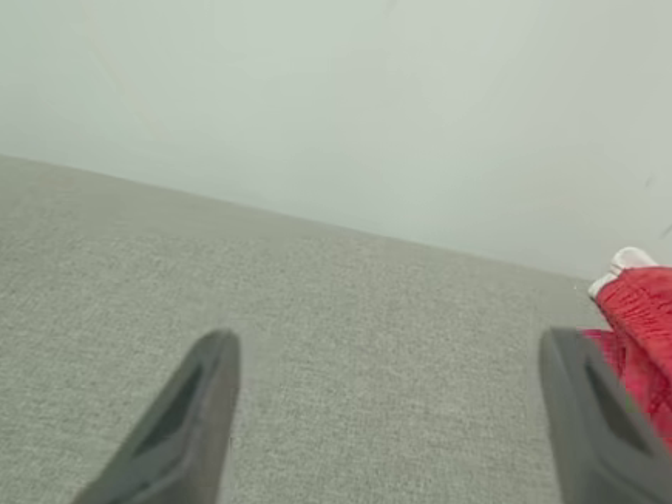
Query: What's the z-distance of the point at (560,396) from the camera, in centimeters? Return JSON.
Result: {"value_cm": 9.5}
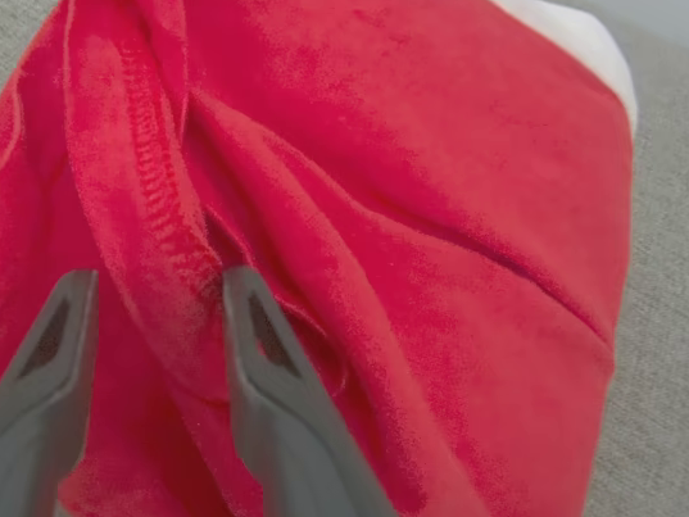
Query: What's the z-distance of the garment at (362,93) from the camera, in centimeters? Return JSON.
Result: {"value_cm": 14.9}
